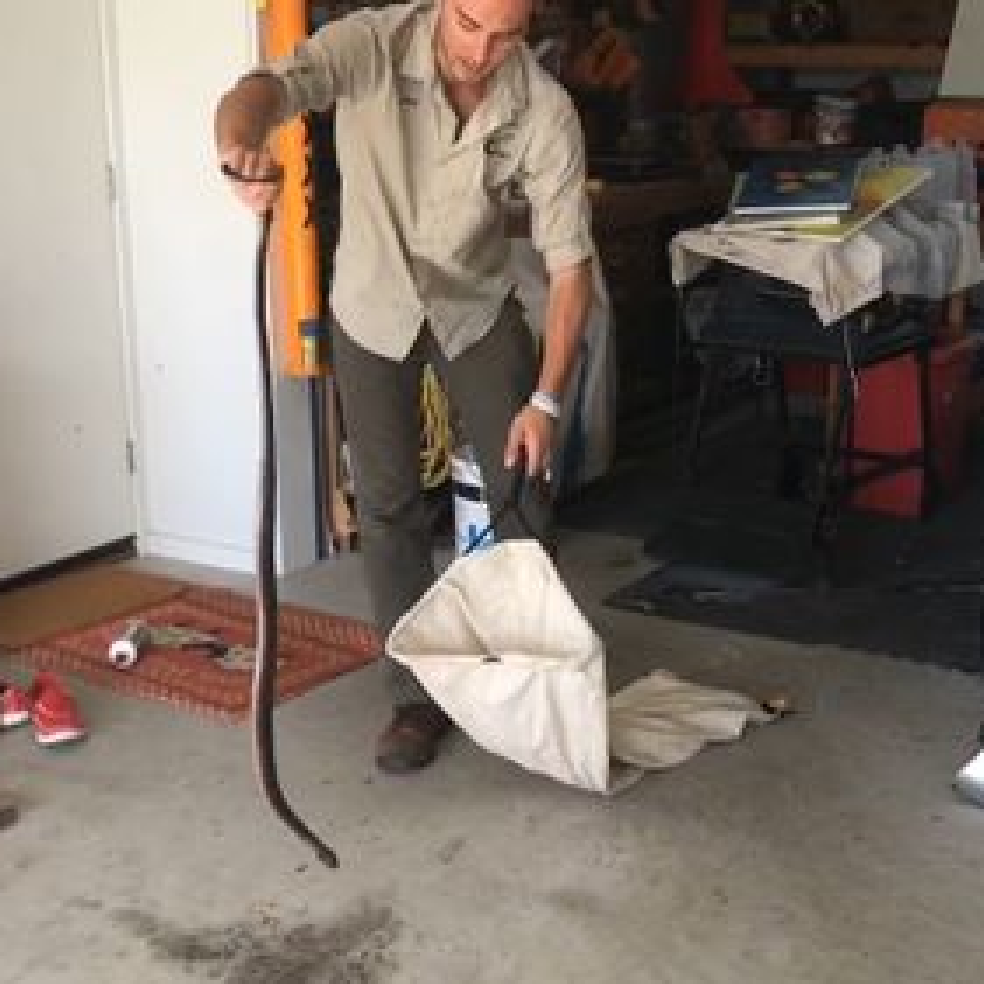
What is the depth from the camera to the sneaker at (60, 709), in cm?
308.2
